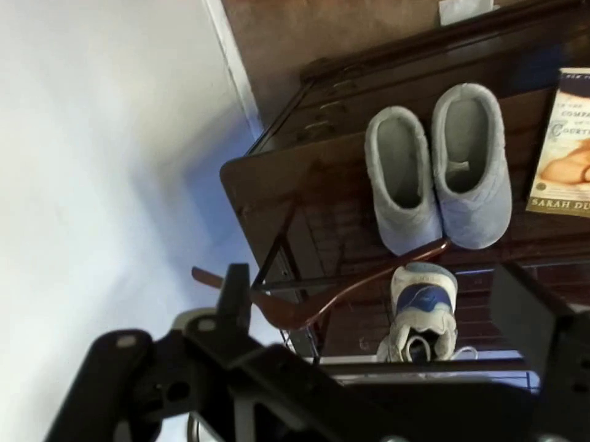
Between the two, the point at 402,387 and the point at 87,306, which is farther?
the point at 87,306

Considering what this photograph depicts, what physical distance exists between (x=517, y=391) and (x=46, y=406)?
76.8 cm

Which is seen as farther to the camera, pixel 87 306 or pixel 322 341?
pixel 322 341

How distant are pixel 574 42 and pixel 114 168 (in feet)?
2.842

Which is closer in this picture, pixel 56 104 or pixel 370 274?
pixel 370 274

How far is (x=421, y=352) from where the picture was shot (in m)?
0.602

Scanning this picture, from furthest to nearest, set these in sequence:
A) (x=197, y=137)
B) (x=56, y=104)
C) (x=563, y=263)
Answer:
1. (x=197, y=137)
2. (x=56, y=104)
3. (x=563, y=263)

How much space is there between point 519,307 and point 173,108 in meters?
1.073

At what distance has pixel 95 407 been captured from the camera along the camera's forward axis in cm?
8.5

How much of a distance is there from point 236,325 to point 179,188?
39.63 inches

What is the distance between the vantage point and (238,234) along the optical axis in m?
1.316

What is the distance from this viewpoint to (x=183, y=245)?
1063 mm

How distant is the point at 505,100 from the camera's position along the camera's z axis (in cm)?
62.2

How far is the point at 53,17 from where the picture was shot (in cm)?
79.7

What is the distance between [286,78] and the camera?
1452 mm

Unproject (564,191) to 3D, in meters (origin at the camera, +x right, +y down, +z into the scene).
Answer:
(0.382, -0.041, 0.646)

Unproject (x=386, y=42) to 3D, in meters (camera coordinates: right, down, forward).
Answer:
(0.267, -0.523, 1.329)

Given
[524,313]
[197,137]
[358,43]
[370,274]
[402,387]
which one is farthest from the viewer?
[358,43]

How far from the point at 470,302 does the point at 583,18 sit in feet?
2.146

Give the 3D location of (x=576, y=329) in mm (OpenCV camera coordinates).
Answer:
(69, 27, 111)

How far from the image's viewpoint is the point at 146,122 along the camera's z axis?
3.281 ft

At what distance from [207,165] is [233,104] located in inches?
11.55

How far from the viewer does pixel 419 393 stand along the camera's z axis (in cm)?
9.2
